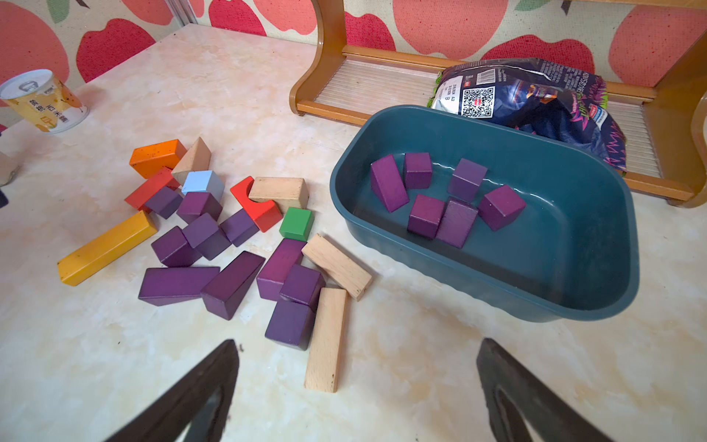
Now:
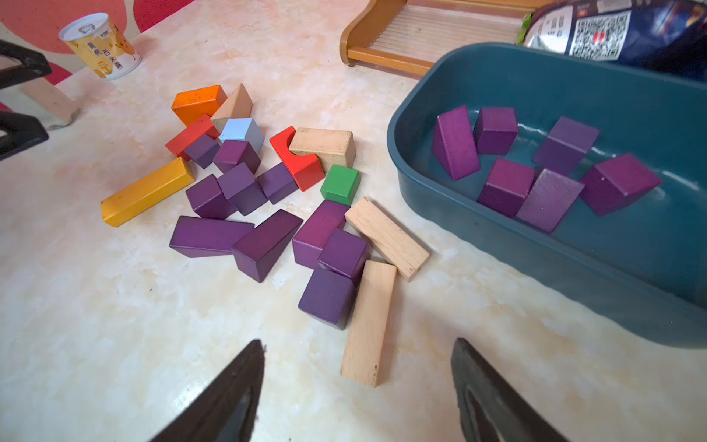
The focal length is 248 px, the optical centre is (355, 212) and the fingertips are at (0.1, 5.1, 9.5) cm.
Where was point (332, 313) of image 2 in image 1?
[294, 337]
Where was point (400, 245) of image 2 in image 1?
[349, 271]
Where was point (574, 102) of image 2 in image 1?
[470, 147]
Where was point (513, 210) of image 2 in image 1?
[433, 233]
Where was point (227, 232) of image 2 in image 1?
[195, 278]
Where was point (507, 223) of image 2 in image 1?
[417, 249]
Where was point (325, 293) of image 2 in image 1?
[287, 320]
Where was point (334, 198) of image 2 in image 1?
[292, 236]
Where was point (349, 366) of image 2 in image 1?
[311, 379]
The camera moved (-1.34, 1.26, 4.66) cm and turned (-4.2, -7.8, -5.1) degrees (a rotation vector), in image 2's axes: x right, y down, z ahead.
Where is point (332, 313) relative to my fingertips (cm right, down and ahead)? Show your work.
In image 1: (294, 337)
Lens distortion: small
With the camera's turn undone = (294, 337) rotated by (4.2, 7.8, 5.1) degrees = (321, 308)
Disparity in x = 321 - 332 = -11 px
Pixels from centre = 321 - 355 = -34 px
Depth = (focal length * move right - pixels from centre * move ahead) / disparity = (248 * (-1.34) - (-34) * 4.66) / (-11) = (-332.32 - (-158.44)) / (-11) = -173.88 / (-11) = 15.8 cm
Right of the camera ~ -1.5 cm
Down from the camera ~ 6.0 cm
From the fingertips = (right, down, depth) - fingertips = (-1.5, 6.0, 15.8) - (0.1, 5.1, 9.5) = (-1.6, 0.9, 6.3) cm
If I closed now, would that point be between the fingertips? no
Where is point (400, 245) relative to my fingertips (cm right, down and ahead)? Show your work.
In image 1: (349, 271)
Lens distortion: small
With the camera's turn undone = (349, 271) rotated by (4.2, 7.8, 5.1) degrees = (378, 253)
Disparity in x = 378 - 400 = -22 px
Pixels from centre = 378 - 355 = 23 px
Depth = (focal length * move right - pixels from centre * move ahead) / disparity = (248 * (-1.34) - 23 * 4.66) / (-22) = (-332.32 - 107.18) / (-22) = -439.5 / (-22) = 20.0 cm
Right of the camera ~ 3.7 cm
Down from the camera ~ 2.5 cm
From the fingertips = (right, down, depth) - fingertips = (3.7, 2.5, 20.0) - (0.1, 5.1, 9.5) = (3.6, -2.6, 10.5) cm
If I closed now, would that point be between the fingertips? no
